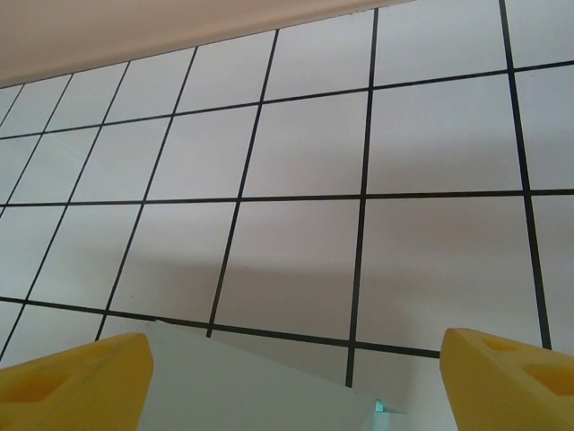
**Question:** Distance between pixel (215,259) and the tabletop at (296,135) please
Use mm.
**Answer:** 121

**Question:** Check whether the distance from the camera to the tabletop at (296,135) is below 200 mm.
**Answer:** No

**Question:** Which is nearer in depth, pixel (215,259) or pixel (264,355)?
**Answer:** pixel (264,355)

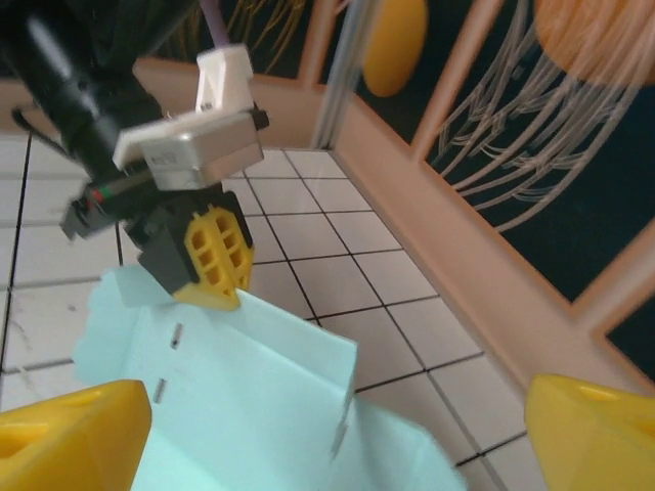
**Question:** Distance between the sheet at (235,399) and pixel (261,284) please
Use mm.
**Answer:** 240

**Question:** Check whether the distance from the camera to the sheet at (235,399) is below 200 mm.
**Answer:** No

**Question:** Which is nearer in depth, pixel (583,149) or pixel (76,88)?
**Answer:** pixel (76,88)

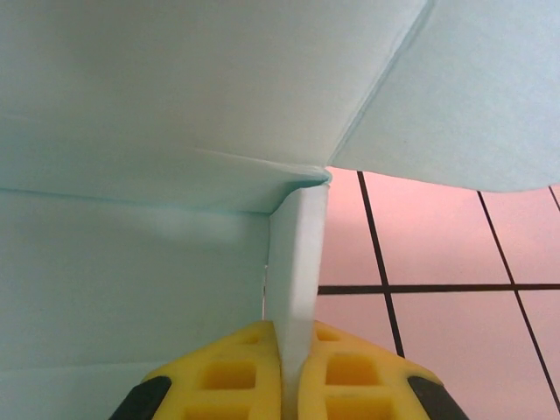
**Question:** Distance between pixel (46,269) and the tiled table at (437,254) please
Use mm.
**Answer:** 171

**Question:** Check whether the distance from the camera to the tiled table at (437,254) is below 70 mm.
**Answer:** No

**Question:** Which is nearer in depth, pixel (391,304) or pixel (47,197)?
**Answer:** pixel (47,197)

